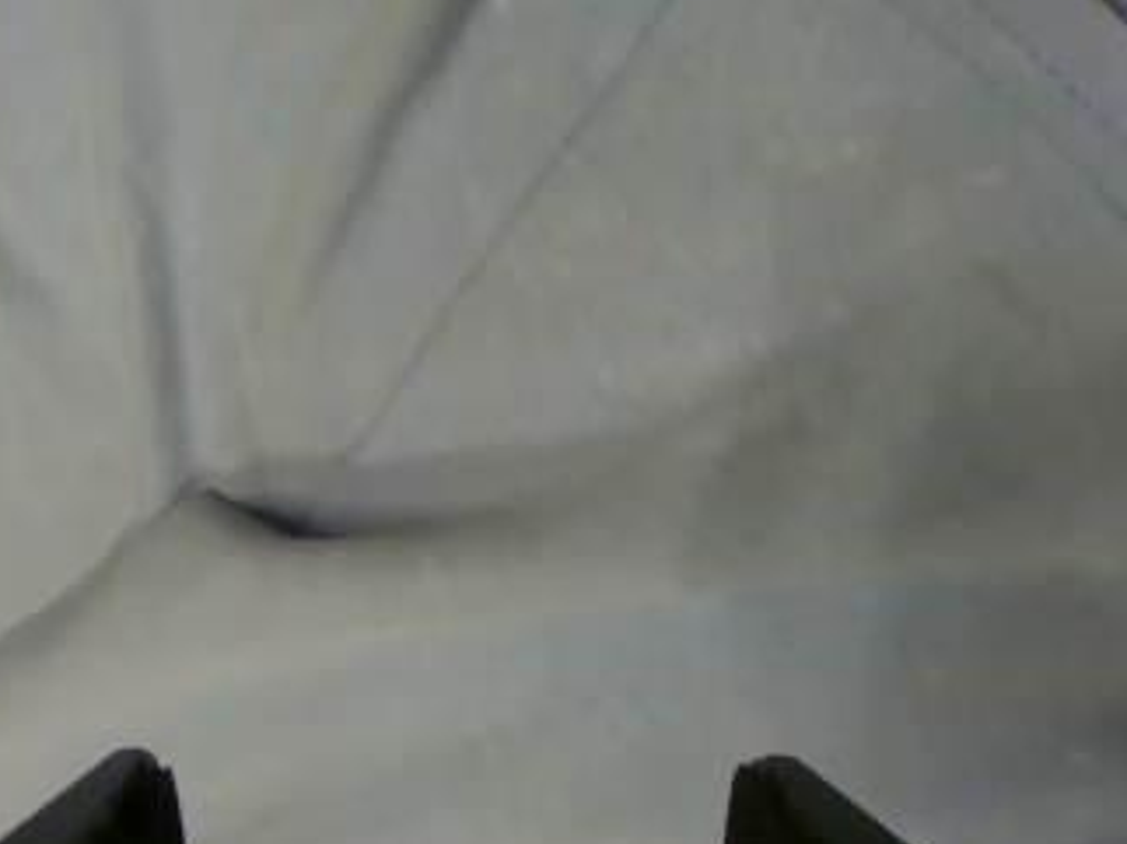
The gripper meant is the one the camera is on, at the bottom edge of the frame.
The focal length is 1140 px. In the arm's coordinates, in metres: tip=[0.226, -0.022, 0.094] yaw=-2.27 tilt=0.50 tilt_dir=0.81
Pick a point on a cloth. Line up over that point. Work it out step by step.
Cloth: at (554, 176)
Where the gripper would land: (770, 392)
Gap right in the picture ≈ -0.039 m
Gap up in the picture ≈ 0.030 m
Picture right, in the arm's axes = (cos(yaw), sin(yaw)) = (cos(-2.27), sin(-2.27)) = (-0.644, -0.765)
Picture up, in the arm's axes = (-sin(yaw), cos(yaw)) = (0.765, -0.644)
Move = gap right · picture right + gap up · picture up = -0.039 · (-0.644, -0.765) + 0.030 · (0.765, -0.644) = (0.048, 0.011) m
New position = tip + move = (0.226, -0.022) + (0.048, 0.011) = (0.274, -0.011) m
Distance to move = √(0.048² + 0.011²) = 0.049 m
Already lined up (within 0.02 m)? 0.049 ≥ 0.02, so no
